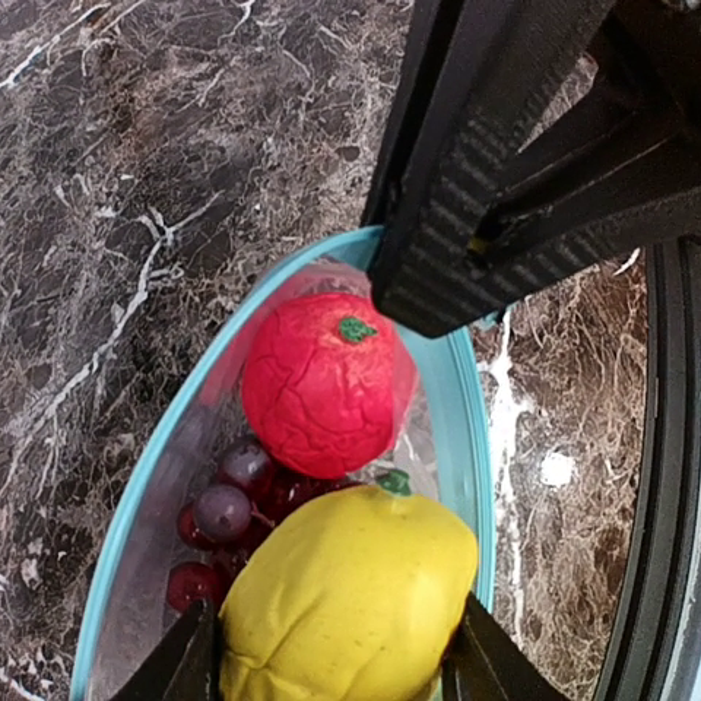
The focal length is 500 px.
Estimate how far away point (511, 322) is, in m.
0.295
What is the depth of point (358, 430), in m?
0.164
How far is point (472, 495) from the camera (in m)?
0.105
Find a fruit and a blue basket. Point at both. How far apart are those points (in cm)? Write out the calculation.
Fruit: at (327, 373), depth ≈ 16.0 cm
Blue basket: at (444, 361), depth ≈ 9.4 cm
Offset in the image plane ≈ 2.2 cm
Depth offset = 16.0 - 9.4 = 6.6 cm
Distance = sqrt(offset in the image plane^2 + depth offset^2) = sqrt(2.2^2 + 6.6^2) = 7.0 cm
